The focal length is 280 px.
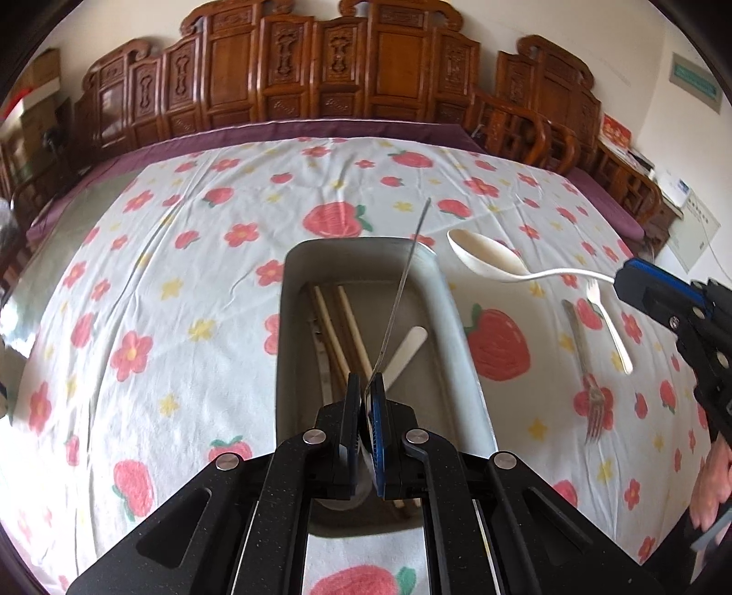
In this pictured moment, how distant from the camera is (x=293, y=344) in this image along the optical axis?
20.9 centimetres

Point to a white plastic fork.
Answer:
(609,321)

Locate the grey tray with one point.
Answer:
(291,311)

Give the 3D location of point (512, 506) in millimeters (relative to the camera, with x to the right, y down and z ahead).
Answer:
(35, 46, 48)

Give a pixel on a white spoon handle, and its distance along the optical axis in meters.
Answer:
(407,348), 0.217 meters

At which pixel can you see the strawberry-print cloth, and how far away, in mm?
(183, 275), 260 mm

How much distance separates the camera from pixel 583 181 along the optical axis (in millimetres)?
871

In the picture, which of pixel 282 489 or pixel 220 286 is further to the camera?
pixel 220 286

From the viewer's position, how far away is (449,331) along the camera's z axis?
0.665 ft

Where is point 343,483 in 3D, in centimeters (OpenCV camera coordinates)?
(-0.6, 4.7, 6.7)

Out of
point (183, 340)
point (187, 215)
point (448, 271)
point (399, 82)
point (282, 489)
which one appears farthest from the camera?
point (399, 82)

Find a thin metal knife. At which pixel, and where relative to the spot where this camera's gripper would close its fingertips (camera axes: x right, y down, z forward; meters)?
(406, 267), offset (0.037, -0.074, 0.113)

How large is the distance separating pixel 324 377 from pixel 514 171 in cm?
59.3

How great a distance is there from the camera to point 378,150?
47.3 centimetres

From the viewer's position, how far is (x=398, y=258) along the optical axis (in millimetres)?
244

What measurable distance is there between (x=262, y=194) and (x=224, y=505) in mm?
389

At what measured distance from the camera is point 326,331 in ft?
0.76

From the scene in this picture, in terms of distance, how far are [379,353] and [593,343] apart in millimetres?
259

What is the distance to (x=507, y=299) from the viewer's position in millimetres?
275

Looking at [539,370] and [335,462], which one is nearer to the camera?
[335,462]

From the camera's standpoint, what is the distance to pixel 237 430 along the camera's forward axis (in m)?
0.18

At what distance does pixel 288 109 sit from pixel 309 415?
1187 millimetres

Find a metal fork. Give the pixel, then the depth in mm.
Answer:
[590,389], 215 mm
